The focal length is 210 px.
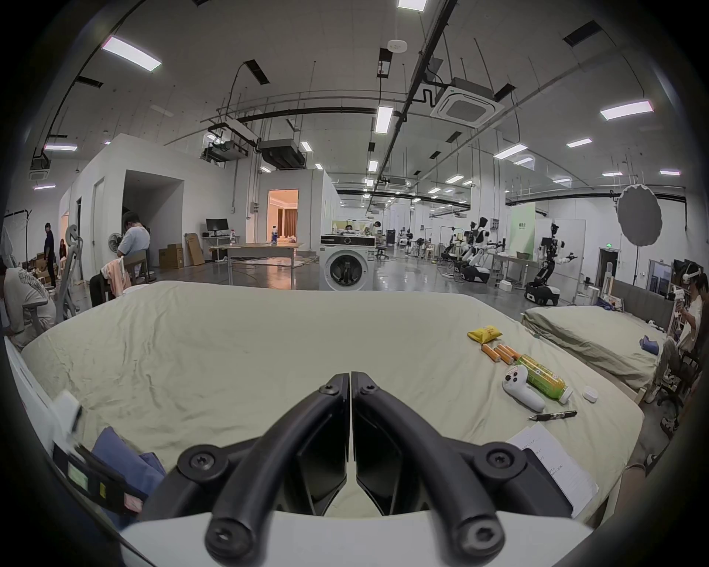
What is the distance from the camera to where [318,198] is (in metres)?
6.57

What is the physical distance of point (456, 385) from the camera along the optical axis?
39.1 centimetres

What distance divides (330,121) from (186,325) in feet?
27.14

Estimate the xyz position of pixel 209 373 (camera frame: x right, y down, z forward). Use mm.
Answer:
(-325, 200, 368)

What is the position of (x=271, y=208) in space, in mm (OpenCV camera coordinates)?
(-3001, -2737, 6857)

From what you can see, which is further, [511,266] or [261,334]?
[511,266]

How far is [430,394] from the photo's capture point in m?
0.37

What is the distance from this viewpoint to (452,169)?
7.37m

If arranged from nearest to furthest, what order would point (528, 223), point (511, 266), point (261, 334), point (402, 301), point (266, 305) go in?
point (261, 334)
point (266, 305)
point (402, 301)
point (528, 223)
point (511, 266)

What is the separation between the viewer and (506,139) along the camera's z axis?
203.70 inches

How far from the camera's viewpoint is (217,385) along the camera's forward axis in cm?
34.1

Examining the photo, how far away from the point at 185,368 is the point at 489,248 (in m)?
5.32

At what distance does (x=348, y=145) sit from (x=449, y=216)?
524.4 cm

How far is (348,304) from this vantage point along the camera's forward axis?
880 mm

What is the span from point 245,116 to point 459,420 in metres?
5.91

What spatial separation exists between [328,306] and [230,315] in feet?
1.27

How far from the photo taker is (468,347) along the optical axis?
0.55 meters

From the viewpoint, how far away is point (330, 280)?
2227 mm

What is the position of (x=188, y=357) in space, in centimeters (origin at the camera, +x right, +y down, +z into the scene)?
(-41.8, 18.4, 40.0)

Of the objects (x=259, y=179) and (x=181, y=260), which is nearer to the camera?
(x=181, y=260)

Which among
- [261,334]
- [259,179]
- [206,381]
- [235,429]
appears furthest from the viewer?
[259,179]

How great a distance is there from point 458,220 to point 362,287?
7062 millimetres
